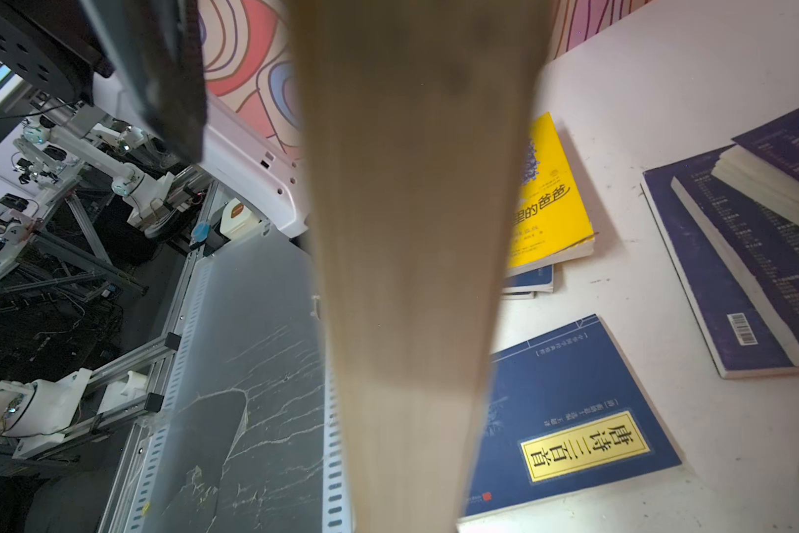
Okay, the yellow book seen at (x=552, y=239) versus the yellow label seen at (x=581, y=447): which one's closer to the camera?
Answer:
the yellow label
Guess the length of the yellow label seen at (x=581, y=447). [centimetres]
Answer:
9.5 centimetres
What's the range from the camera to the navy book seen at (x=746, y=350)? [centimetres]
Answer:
25.4 centimetres
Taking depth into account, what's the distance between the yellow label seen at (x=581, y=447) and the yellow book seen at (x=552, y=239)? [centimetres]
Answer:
18.8 centimetres
